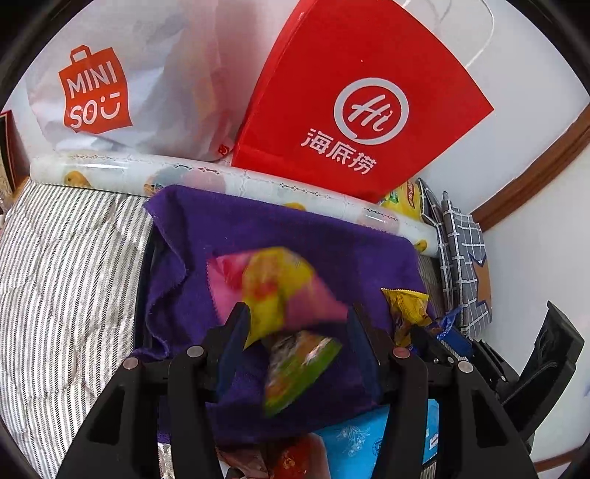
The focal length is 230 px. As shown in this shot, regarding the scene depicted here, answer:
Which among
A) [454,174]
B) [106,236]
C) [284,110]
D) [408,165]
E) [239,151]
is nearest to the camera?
[106,236]

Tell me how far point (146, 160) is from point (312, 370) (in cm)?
23.3

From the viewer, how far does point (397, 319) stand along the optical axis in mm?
253

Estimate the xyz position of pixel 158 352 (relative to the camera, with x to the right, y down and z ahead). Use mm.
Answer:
(-95, 68, 121)

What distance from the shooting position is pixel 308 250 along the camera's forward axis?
262 mm

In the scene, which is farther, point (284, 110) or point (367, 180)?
point (367, 180)

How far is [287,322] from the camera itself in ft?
0.547

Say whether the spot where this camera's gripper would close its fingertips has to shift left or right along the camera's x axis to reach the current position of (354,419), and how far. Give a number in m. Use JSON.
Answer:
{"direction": "right", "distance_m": 0.043}

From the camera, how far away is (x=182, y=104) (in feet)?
0.517

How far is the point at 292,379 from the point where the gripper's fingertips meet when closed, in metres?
0.056

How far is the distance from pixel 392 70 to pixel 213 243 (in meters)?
0.248

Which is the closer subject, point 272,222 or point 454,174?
point 272,222

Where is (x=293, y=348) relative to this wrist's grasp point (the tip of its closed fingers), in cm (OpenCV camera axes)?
(-0.4, 3.6, 2.2)

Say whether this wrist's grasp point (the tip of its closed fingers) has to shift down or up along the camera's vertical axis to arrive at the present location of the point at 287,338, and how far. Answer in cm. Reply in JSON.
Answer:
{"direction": "down", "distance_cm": 3.2}

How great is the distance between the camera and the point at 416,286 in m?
0.294

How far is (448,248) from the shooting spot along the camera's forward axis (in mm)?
365

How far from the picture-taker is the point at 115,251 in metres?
0.161

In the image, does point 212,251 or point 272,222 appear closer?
point 212,251

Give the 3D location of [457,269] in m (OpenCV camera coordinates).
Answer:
(0.280, 0.033, 0.330)

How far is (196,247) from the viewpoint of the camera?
0.654 feet

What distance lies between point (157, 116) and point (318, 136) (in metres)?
0.171

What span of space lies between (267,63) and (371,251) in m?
0.282

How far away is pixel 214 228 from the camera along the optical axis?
0.214 m

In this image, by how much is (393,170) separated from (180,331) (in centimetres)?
30.3

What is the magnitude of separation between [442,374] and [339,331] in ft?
0.492

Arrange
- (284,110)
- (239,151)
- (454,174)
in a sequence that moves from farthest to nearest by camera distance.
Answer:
(454,174) → (239,151) → (284,110)

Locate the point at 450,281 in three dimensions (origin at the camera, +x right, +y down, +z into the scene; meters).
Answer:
(0.278, 0.056, 0.350)
